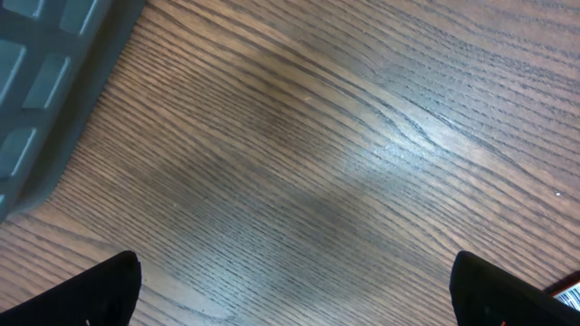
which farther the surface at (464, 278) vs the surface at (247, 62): the surface at (247, 62)
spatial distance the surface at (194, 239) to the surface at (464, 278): 15 centimetres
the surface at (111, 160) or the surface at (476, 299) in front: the surface at (476, 299)
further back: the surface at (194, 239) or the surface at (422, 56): the surface at (194, 239)
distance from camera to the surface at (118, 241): 19 centimetres
